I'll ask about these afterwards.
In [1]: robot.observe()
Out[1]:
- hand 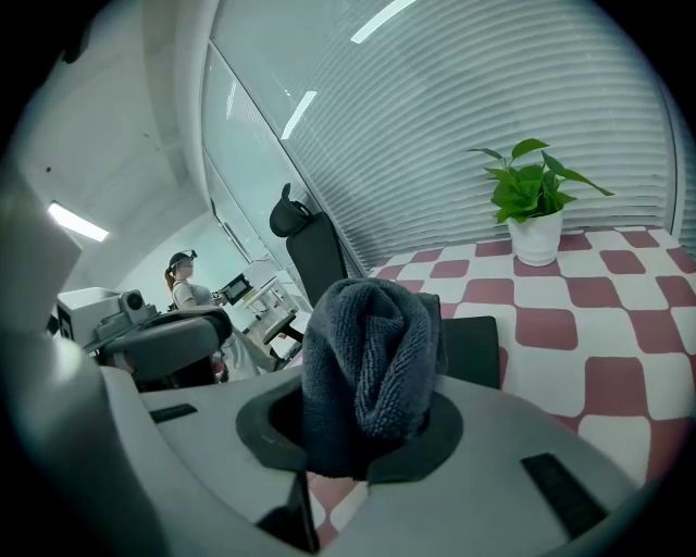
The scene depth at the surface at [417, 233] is 49.5 cm.
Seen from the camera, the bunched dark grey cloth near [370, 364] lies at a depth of 6.0 cm.
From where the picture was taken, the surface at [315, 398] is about 5.9 cm away.
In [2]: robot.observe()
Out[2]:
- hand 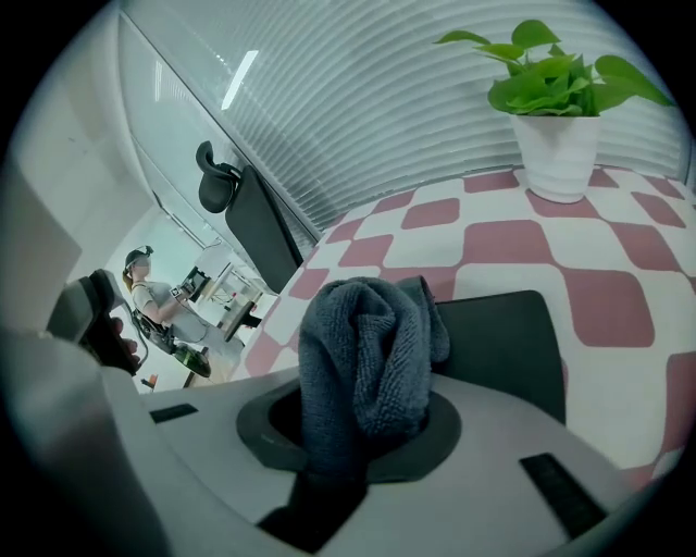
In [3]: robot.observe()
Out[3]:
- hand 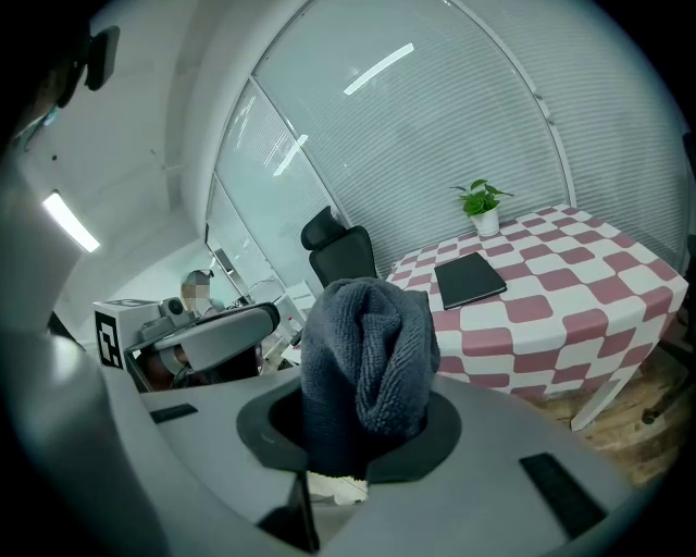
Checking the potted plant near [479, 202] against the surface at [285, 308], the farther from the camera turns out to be the surface at [285, 308].
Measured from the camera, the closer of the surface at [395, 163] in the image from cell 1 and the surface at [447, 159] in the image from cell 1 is the surface at [447, 159] in the image from cell 1.
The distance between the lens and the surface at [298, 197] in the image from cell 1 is 71.4 cm.
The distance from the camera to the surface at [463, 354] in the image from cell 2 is 8.5 cm.
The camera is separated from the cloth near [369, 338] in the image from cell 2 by 6.7 cm.
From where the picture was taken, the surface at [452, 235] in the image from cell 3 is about 70.0 cm away.
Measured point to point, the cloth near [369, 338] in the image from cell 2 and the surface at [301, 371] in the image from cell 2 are 3.4 cm apart.
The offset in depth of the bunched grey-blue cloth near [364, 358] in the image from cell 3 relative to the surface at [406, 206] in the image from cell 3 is -68.4 cm.
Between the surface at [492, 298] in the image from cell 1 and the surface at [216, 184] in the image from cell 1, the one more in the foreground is the surface at [492, 298] in the image from cell 1.
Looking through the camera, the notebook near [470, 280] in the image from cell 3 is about 36.2 cm away.
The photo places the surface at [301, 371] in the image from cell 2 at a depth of 6.6 cm.
